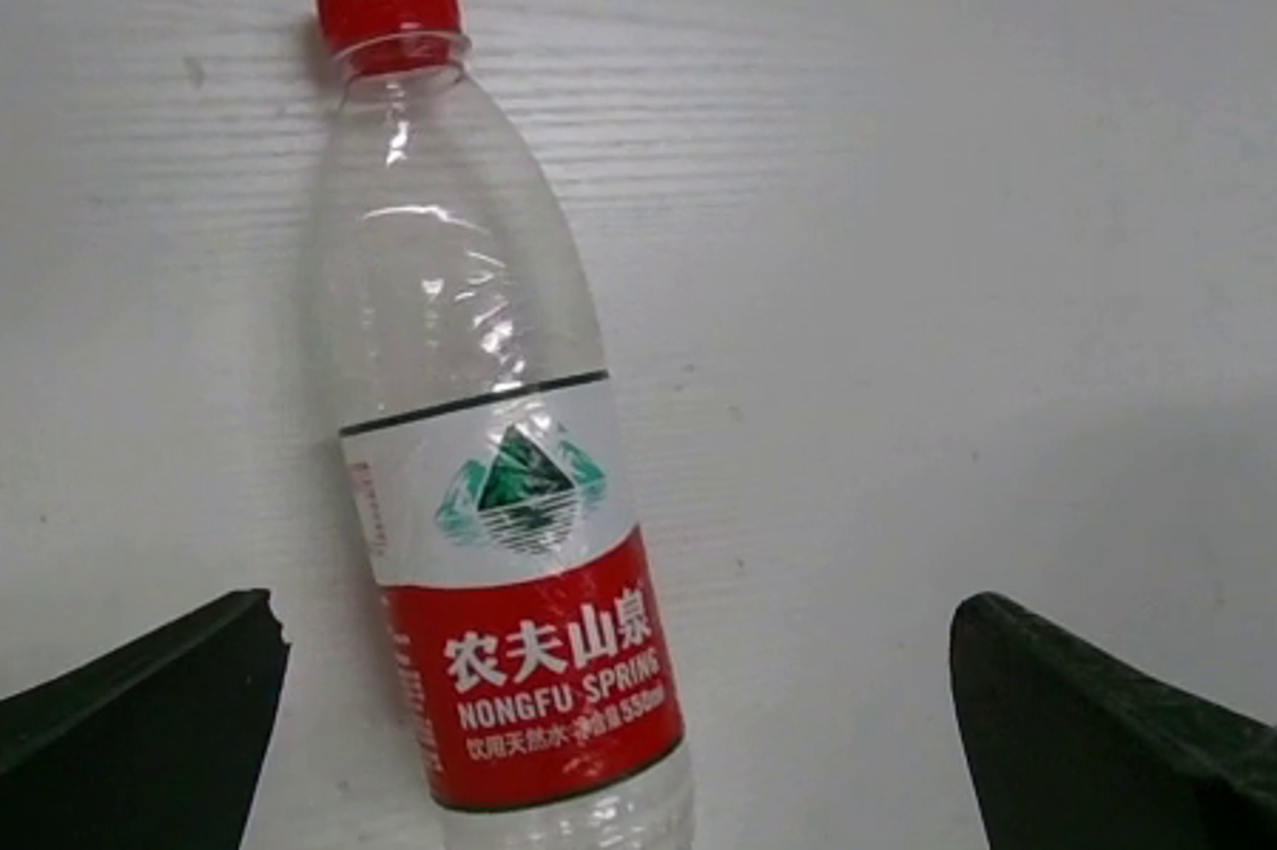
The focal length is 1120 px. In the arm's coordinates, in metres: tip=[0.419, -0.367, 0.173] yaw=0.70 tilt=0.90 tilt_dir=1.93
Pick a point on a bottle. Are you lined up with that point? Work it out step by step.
Bottle: at (507, 535)
Where the gripper would land if it went straight down: (457, 548)
Gap right in the picture ≈ 0.010 m
Gap up in the picture ≈ 0.002 m
Picture right, in the arm's axes = (cos(yaw), sin(yaw)) = (cos(0.70), sin(0.70)) = (0.765, 0.644)
Picture up, in the arm's axes = (-sin(yaw), cos(yaw)) = (-0.644, 0.765)
Move = gap right × picture right + gap up × picture up = 0.010 × (0.765, 0.644) + 0.002 × (-0.644, 0.765) = (0.006, 0.008) m
Goal = tip + move = (0.419, -0.367) + (0.006, 0.008) = (0.425, -0.359) m
Distance to move = √(0.006² + 0.008²) = 0.010 m
Lined up (within 0.02 m)? 0.010 < 0.02, so yes
